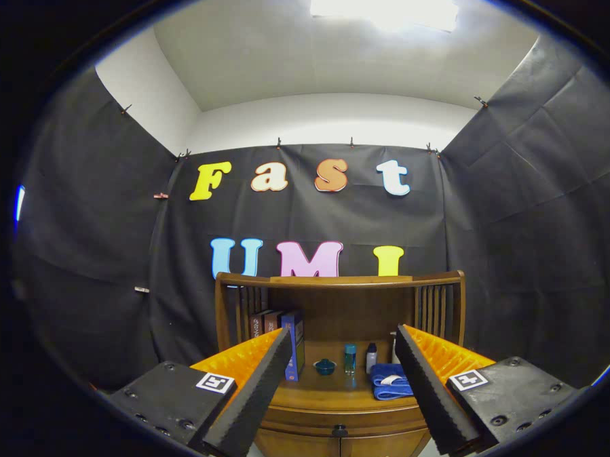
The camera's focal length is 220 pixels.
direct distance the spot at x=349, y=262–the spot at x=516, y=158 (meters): 0.986
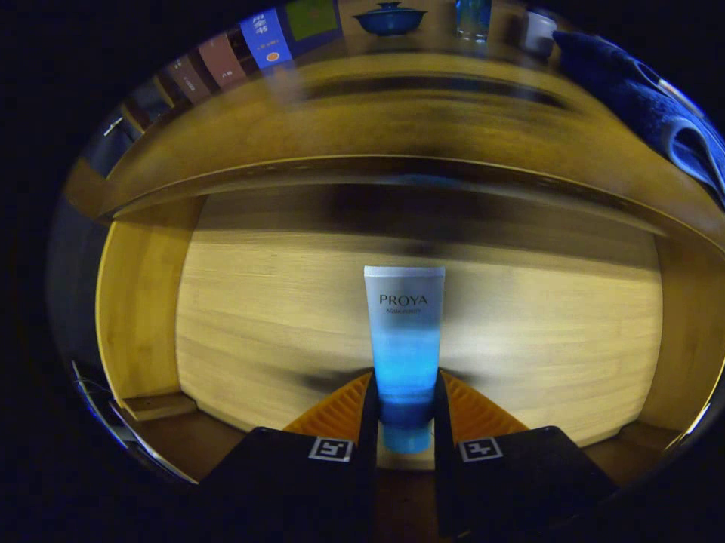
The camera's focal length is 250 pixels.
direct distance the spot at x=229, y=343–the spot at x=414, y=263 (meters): 0.183
